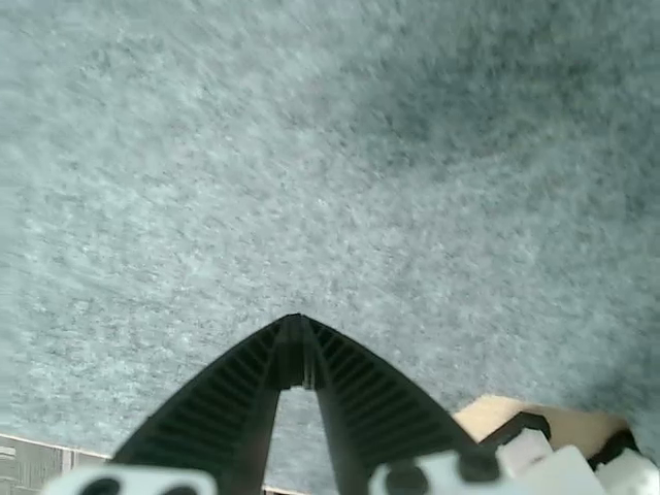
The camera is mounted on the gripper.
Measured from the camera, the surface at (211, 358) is 24 cm away.
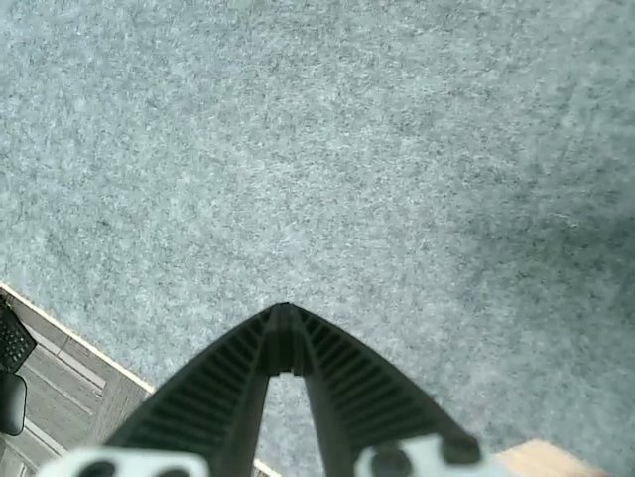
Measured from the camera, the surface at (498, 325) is 21 cm away.
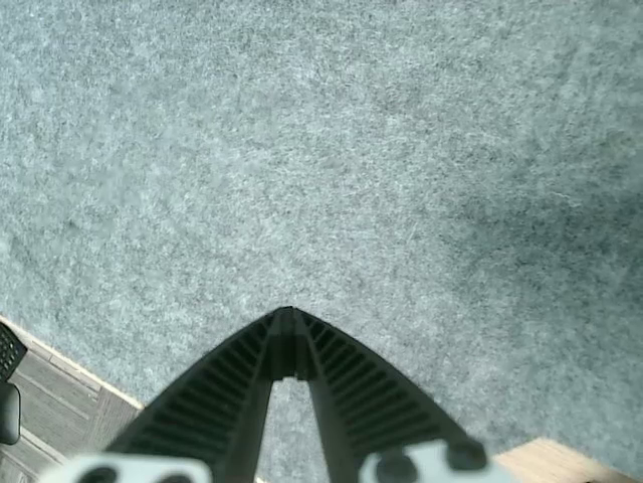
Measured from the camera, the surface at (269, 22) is 23 cm away.
